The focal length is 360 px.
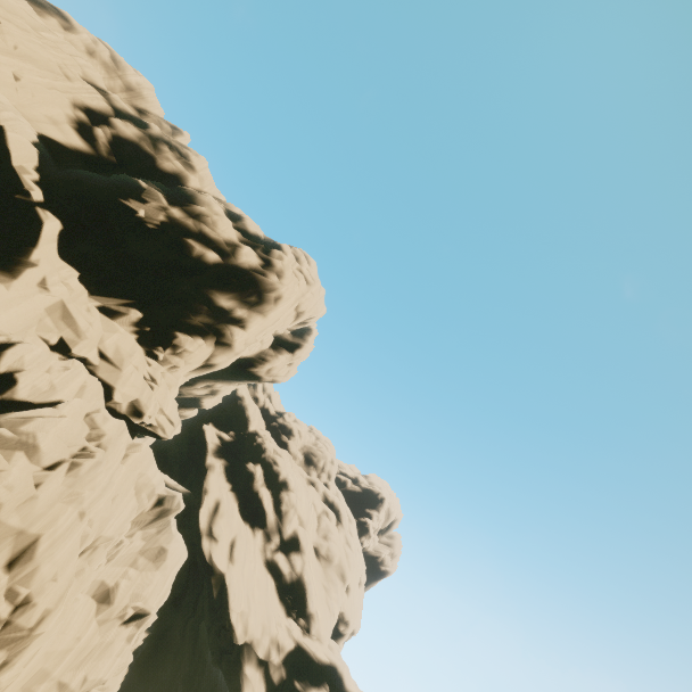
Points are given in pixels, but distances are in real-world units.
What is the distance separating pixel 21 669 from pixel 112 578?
4262 millimetres

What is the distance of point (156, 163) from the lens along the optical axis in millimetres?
26318

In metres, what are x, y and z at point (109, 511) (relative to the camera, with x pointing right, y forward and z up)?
(-9.70, 14.71, -6.75)

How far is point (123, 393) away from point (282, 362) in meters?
16.4

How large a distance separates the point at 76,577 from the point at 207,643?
15932 mm

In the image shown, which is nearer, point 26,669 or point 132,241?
point 26,669

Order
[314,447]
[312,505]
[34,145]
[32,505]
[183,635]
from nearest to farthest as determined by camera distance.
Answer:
[32,505] < [34,145] < [183,635] < [312,505] < [314,447]

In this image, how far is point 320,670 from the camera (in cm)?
2671

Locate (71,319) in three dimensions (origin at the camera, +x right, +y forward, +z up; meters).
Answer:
(-11.97, 15.50, 1.17)

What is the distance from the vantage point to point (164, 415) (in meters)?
18.8

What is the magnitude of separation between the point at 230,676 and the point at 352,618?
17.8 m

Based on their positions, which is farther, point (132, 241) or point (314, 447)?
point (314, 447)

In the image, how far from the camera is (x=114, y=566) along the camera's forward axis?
17.8m

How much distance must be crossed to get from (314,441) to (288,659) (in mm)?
29664

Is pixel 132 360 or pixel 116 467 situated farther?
pixel 132 360

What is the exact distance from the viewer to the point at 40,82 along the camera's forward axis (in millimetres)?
21315

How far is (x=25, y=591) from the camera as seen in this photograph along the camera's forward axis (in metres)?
11.9

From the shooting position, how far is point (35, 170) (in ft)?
54.3

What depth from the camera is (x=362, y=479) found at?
66385 mm

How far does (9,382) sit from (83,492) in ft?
14.9

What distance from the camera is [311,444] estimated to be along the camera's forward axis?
53.1 metres

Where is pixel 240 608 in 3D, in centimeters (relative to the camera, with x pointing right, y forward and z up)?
(-733, 2502, -1799)

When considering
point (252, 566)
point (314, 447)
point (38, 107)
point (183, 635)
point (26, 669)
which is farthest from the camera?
point (314, 447)
